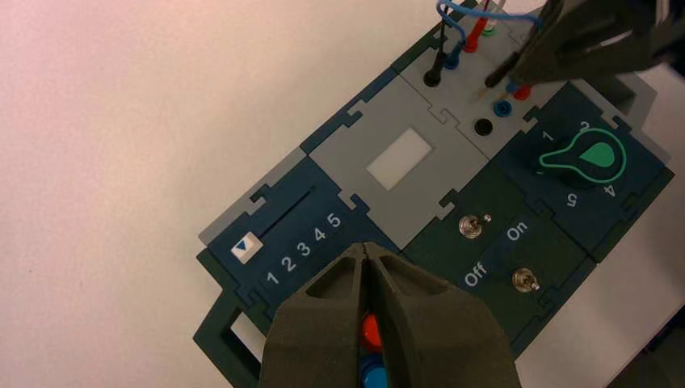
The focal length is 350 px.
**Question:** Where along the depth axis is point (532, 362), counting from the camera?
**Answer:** approx. 326 mm

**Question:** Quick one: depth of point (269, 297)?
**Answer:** approx. 249 mm

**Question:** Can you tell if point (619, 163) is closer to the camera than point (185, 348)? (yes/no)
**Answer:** yes

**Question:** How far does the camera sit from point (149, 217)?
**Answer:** approx. 346 mm

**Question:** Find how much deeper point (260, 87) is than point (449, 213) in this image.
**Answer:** approx. 110 mm

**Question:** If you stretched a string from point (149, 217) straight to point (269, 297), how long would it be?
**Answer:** approx. 178 mm

